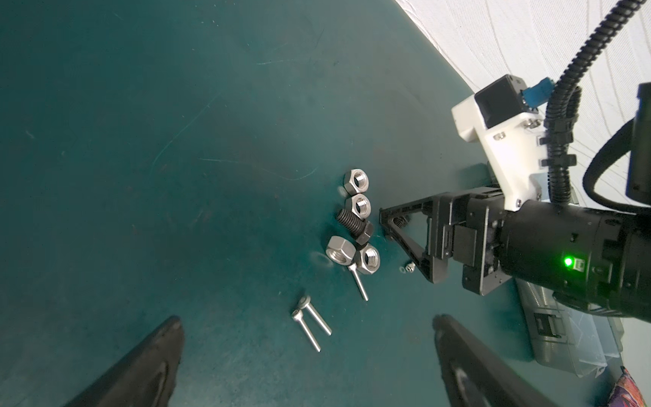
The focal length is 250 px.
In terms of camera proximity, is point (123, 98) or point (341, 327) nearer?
point (123, 98)

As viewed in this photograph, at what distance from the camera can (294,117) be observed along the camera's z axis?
25.0 cm

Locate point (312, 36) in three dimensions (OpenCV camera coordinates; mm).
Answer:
(-16, -185, 292)

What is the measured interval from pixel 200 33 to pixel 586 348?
0.57 metres

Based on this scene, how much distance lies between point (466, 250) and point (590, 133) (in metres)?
0.57

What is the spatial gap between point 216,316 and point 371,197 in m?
0.19

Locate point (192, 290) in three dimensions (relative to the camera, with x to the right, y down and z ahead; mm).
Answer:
(-90, 54, 168)

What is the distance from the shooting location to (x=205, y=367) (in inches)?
6.44

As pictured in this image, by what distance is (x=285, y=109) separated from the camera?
0.24 meters

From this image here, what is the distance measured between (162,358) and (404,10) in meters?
0.56

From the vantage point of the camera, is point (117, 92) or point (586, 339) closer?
point (117, 92)

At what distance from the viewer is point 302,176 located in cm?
23.9

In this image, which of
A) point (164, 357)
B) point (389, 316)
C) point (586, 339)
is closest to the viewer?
point (164, 357)

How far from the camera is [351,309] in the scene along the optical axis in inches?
9.36

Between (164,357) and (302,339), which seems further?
(302,339)

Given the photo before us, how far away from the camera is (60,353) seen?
0.13 m

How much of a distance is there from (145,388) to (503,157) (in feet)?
0.73

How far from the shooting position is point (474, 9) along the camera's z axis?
428 millimetres

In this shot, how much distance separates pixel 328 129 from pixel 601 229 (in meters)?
0.21

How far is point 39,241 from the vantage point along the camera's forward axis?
5.12 inches

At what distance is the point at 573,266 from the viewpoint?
16.1 cm

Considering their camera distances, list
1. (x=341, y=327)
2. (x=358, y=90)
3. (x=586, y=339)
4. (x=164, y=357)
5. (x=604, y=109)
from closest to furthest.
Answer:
1. (x=164, y=357)
2. (x=341, y=327)
3. (x=358, y=90)
4. (x=586, y=339)
5. (x=604, y=109)

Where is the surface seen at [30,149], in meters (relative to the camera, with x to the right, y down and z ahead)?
(-0.172, -0.029, 0.134)
